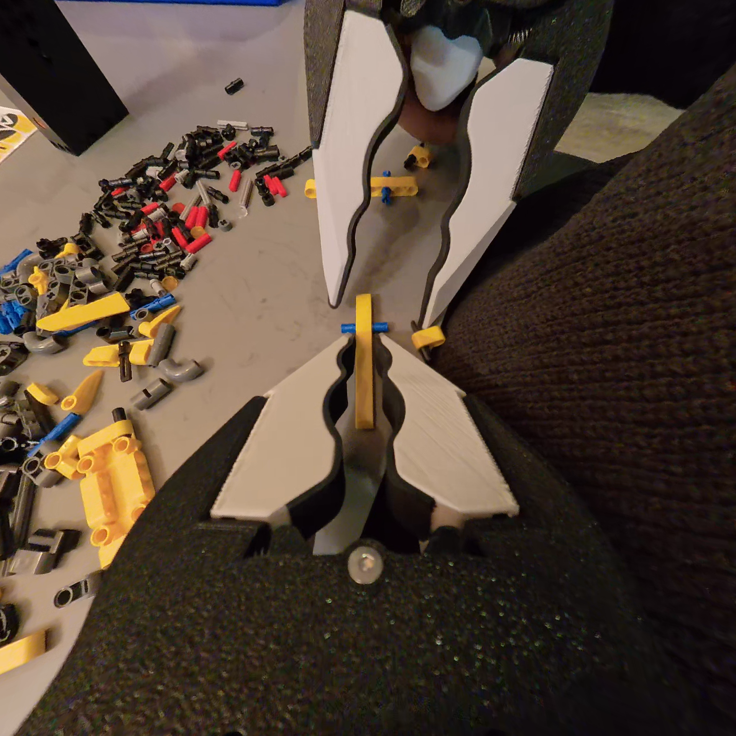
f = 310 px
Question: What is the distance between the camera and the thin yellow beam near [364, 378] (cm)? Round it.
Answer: 15cm

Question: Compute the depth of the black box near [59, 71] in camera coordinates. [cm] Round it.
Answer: 20cm

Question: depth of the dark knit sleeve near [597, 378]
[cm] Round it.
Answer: 9cm

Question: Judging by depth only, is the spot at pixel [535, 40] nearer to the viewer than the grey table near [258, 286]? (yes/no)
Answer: Yes

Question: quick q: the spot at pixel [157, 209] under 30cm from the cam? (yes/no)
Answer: Yes

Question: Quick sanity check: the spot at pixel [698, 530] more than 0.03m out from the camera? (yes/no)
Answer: Yes

